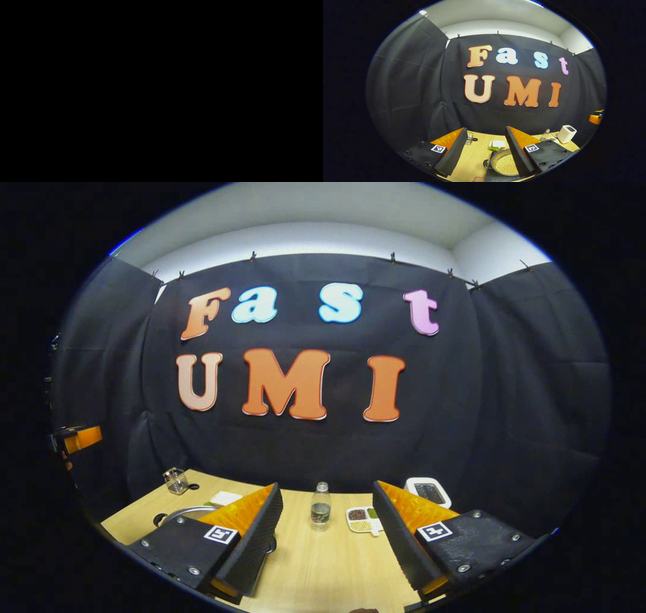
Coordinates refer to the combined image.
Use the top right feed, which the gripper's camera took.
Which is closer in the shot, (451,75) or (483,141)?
(483,141)

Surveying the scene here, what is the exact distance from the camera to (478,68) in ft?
2.44

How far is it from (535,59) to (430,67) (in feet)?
3.83

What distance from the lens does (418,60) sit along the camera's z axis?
0.59 meters

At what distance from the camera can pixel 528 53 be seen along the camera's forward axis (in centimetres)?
65.8

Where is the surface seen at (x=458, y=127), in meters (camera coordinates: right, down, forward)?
(-0.302, 0.468, 0.827)

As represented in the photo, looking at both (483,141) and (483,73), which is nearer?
(483,141)

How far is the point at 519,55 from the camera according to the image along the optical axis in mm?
674

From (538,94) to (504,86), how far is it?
36.2 centimetres

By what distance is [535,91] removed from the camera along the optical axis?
668 millimetres

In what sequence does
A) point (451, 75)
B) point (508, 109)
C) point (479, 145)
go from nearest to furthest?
point (479, 145) < point (508, 109) < point (451, 75)

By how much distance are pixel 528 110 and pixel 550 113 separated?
0.32 meters

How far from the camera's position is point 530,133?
0.67 meters

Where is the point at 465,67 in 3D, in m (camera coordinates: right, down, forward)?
(-0.191, -0.283, 0.770)

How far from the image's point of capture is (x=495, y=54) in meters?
0.71

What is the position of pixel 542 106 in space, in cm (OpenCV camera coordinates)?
(60.2, 17.0, 65.7)

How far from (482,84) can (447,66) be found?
51.4 centimetres

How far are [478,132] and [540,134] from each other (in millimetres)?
709

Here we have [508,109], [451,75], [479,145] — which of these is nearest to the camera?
[479,145]

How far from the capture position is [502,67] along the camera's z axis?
708 millimetres

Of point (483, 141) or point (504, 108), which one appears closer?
point (483, 141)

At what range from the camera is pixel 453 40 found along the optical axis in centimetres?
84.0

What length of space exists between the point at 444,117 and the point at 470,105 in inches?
16.41
